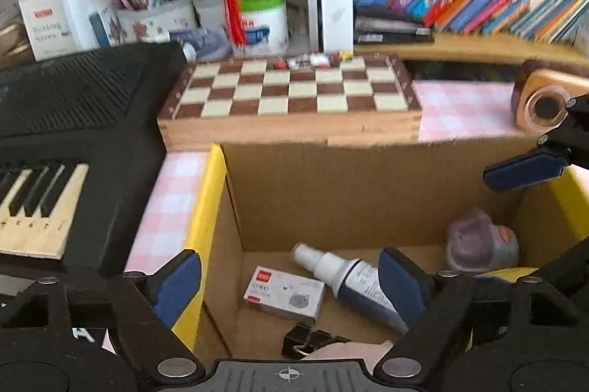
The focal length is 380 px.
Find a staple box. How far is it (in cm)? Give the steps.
Pixel: (283, 294)
Endpoints: (278, 315), (290, 273)
Size in the image = √((290 − 278)² + (315 − 273)²) = 44 px
Physical size ≈ 3.2 cm
Distance from the camera = focal length × physical size ÷ size in the image = 380 × 3.2 ÷ 44 = 27.6 cm
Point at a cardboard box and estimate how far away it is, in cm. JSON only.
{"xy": [341, 179], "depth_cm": 25.6}
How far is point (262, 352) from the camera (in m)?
0.248
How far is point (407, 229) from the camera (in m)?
0.290
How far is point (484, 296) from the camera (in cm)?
8.4
